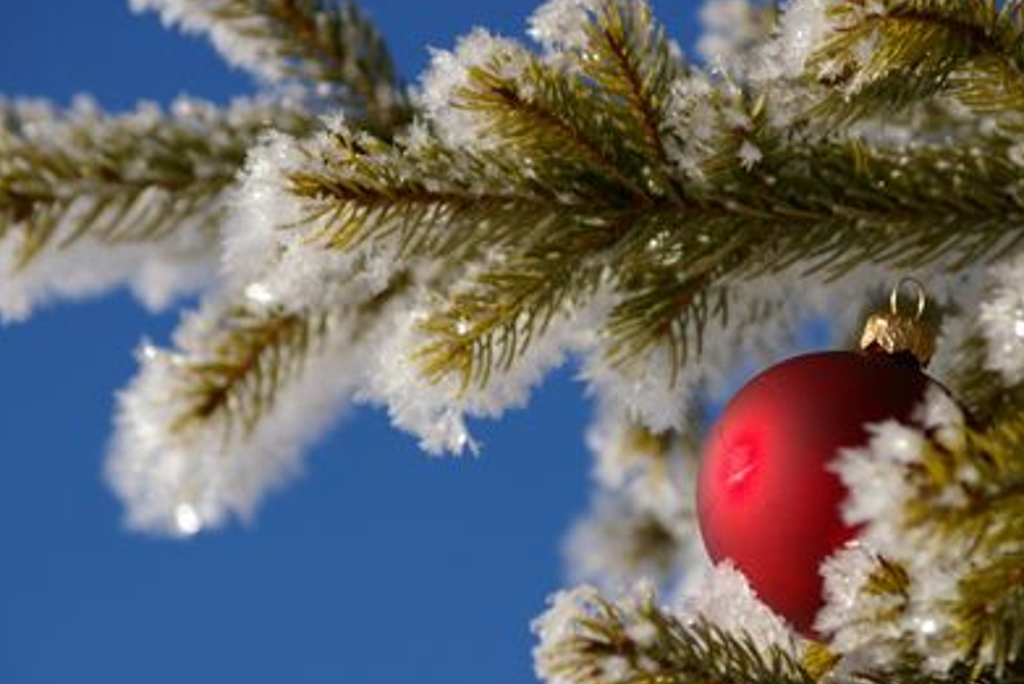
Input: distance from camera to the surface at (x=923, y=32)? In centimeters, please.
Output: 37.6
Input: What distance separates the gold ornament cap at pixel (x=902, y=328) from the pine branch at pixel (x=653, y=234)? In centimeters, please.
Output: 5.6
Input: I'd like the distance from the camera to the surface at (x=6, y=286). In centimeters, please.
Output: 48.0
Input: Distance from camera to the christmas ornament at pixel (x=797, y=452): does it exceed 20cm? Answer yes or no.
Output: Yes.
